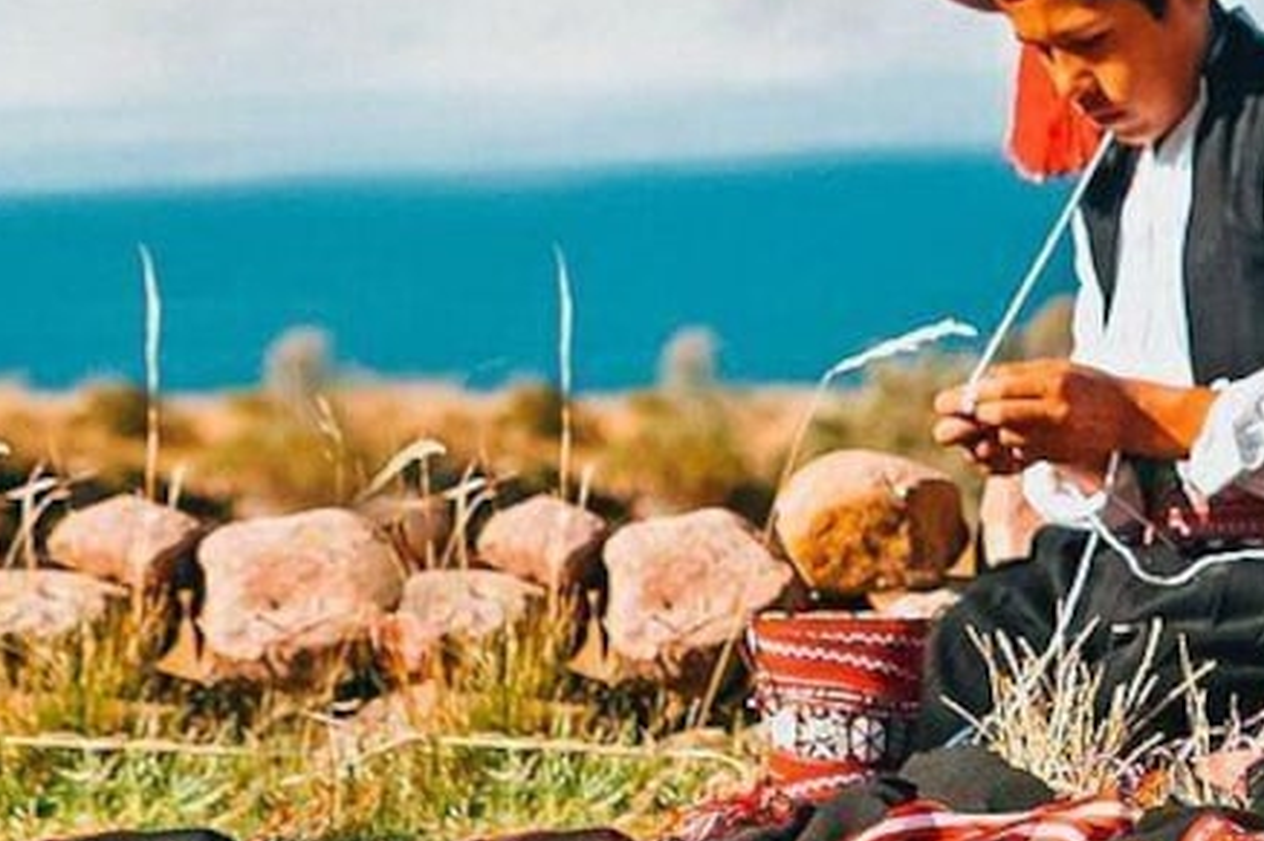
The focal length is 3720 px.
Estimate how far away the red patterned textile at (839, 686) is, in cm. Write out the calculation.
Edge pixels: (746, 647), (929, 647)
Real size ≈ 25.7 cm
Size in pixels = 929 − 746 = 183 px
Distance from the camera = focal length × real size ÷ size in pixels = 3720 × 25.7 ÷ 183 = 522.4 cm
